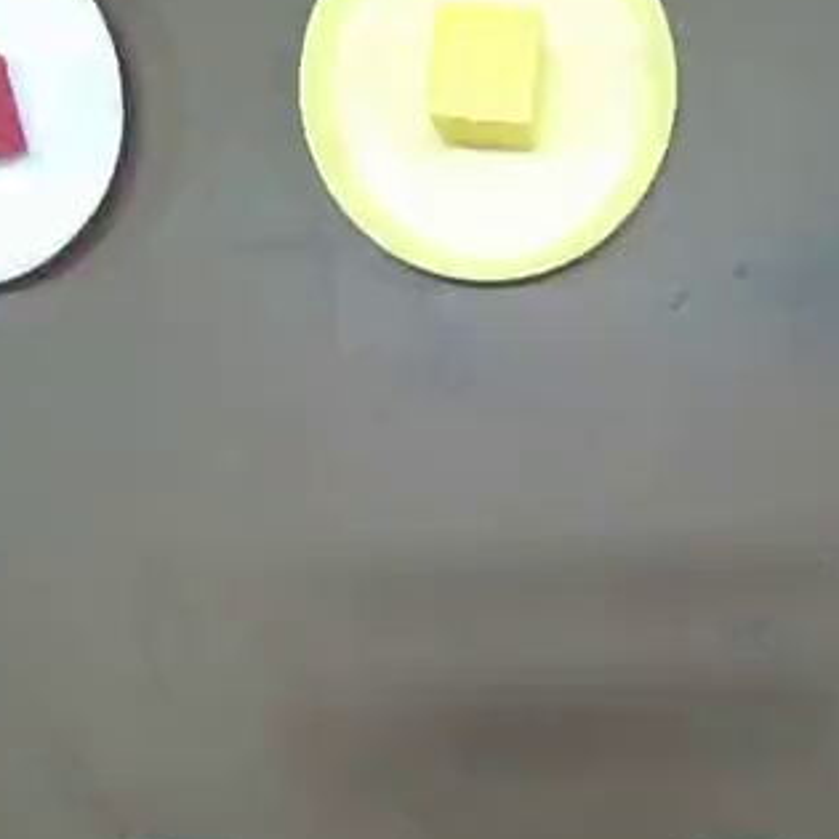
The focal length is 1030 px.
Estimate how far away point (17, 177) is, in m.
0.525
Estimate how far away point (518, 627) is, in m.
0.564
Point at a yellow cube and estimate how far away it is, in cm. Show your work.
Position in the image: (486, 54)
Endpoints: (486, 6), (486, 147)
Size in the image = 147 - 6 = 141 px
Actual size ~ 6.2 cm
Depth = focal length * actual size / size in the image = 1030 * 6.2 / 141 = 45.3 cm
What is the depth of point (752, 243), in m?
0.528
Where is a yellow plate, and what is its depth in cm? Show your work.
Position in the image: (462, 214)
Endpoints: (302, 89), (675, 89)
Size in the image = 675 - 302 = 373 px
Actual size ~ 18.3 cm
Depth = focal length * actual size / size in the image = 1030 * 18.3 / 373 = 50.5 cm
